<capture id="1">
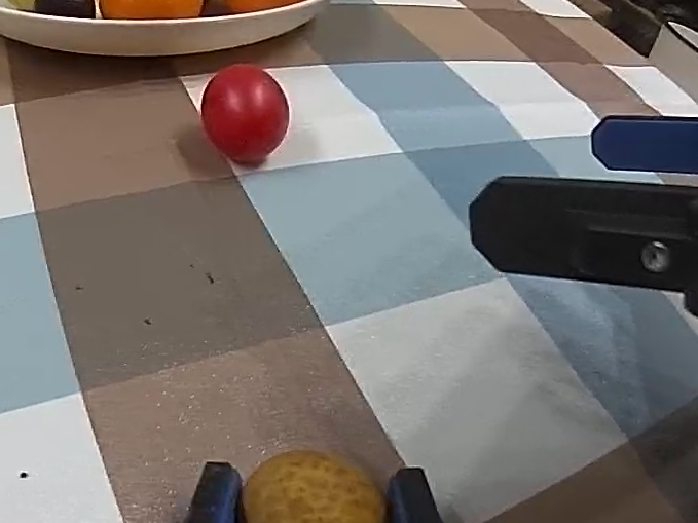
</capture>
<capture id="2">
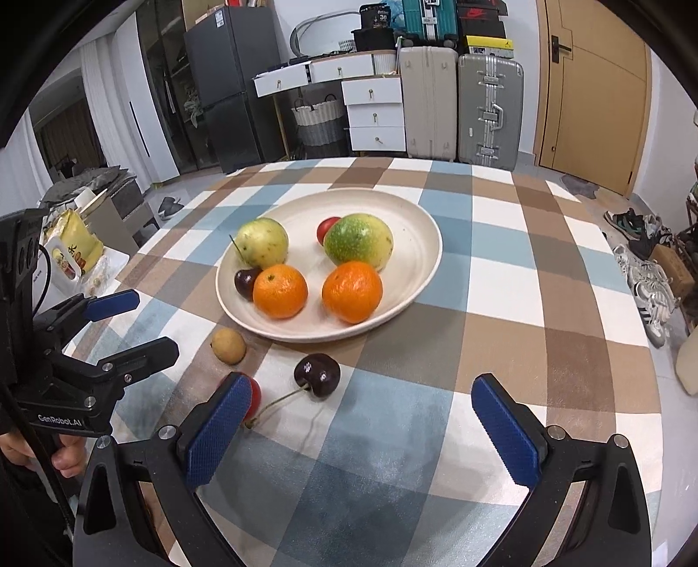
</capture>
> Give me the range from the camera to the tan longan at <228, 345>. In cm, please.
19.8 centimetres
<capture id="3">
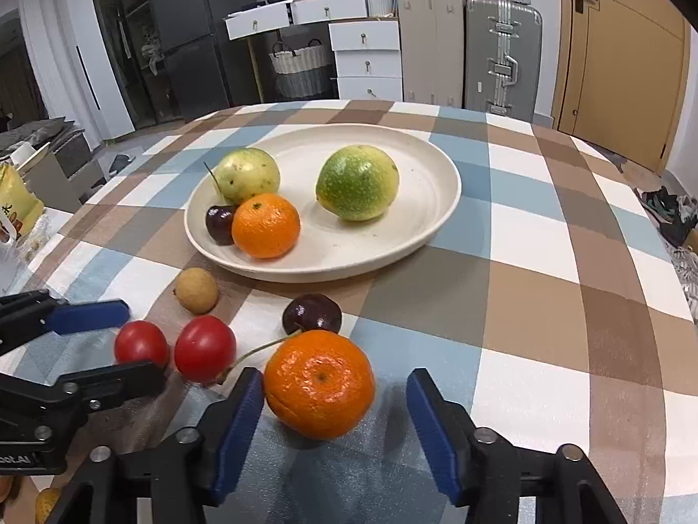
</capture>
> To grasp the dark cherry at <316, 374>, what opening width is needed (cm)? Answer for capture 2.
3.2 centimetres
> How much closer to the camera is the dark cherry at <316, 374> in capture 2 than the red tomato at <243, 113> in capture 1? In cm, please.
5.8 centimetres
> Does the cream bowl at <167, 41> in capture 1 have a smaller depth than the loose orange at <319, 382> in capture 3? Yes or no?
No
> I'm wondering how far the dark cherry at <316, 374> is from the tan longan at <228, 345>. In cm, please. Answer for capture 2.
8.3 centimetres
